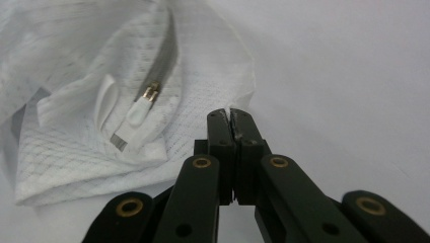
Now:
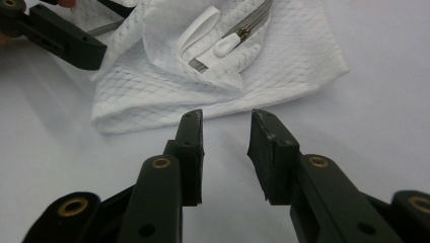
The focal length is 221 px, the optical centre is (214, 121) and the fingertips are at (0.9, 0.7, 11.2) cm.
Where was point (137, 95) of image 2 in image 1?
[57, 174]
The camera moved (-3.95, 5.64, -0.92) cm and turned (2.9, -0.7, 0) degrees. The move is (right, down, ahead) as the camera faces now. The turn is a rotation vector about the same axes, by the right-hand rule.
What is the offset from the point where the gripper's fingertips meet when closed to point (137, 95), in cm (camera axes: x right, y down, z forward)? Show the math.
Match in image 1: (57, 174)
Lens distortion: small
Corrected for the turn = (57, 174) rotated by (-2.9, 0.7, 0) degrees = (59, 185)
Parallax in y = 185 - 95 = 90 px
Pixels from centre = 185 - 121 = 64 px
Depth = (focal length · move down - pixels from centre · move ahead) / parallax = (221 · 5.64 - 64 · (-0.92)) / 90 = (1246.44 - (-58.88)) / 90 = 1305.32 / 90 = 14.5 cm
Right of the camera = (x - centre x) · depth / focal length = (137 - 214) · 14.5 / 221 = -5.1 cm
Down from the camera = (y - centre y) · depth / focal length = (95 - 121) · 14.5 / 221 = -1.7 cm
From the fingertips = (right, down, depth) - fingertips = (-5.1, -1.7, 14.5) - (0.9, 0.7, 11.2) = (-6.0, -2.4, 3.3) cm
Between the fingers? no
